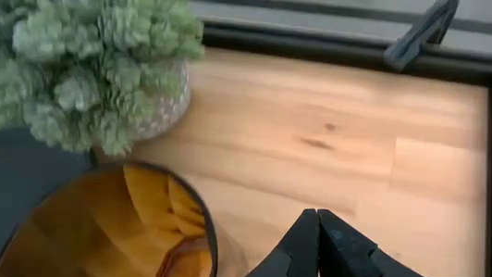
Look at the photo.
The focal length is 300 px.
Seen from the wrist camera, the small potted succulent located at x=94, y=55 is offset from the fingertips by 0.122 m left.
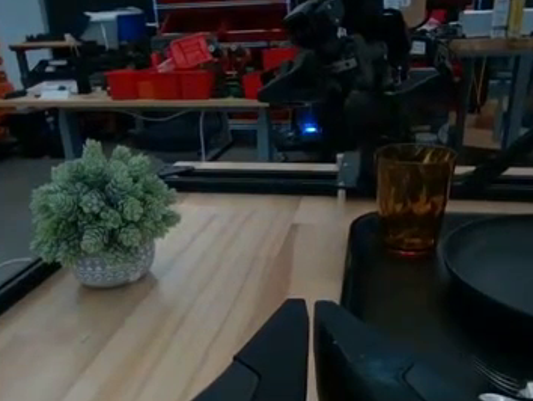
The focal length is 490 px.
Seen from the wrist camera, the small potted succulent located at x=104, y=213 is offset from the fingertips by 0.166 m left.
